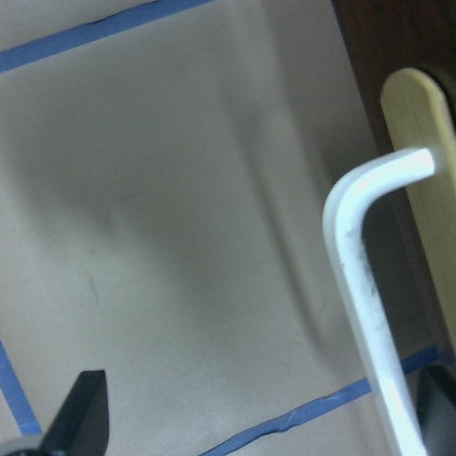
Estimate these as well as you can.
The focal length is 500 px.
- Work out how far the gripper fingertips are from the white bent handle. Use inches. Roughly is fine. Spell it out.
- three inches
